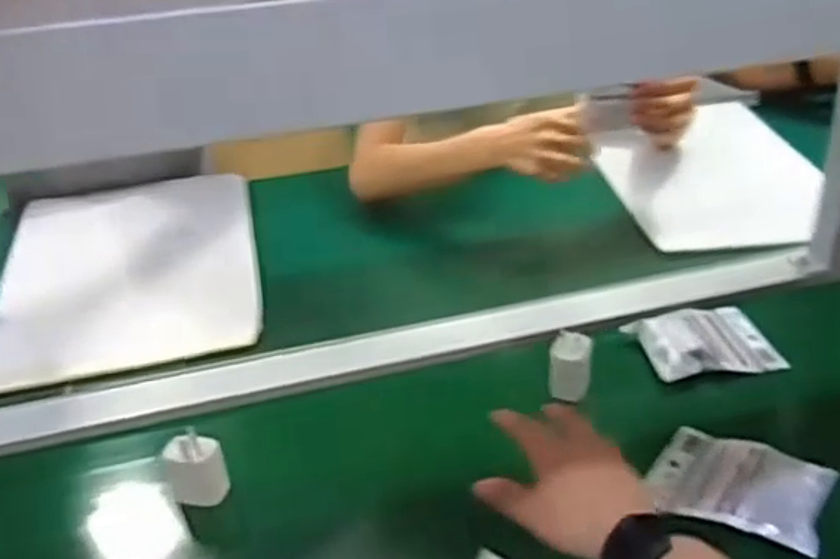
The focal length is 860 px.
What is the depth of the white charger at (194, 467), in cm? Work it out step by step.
Opposite edges: (192, 428), (192, 507)
True size ~ 6.3 cm
Size in pixels = 507 - 428 = 79 px
Depth = focal length * true size / size in pixels = 860 * 6.3 / 79 = 68.6 cm
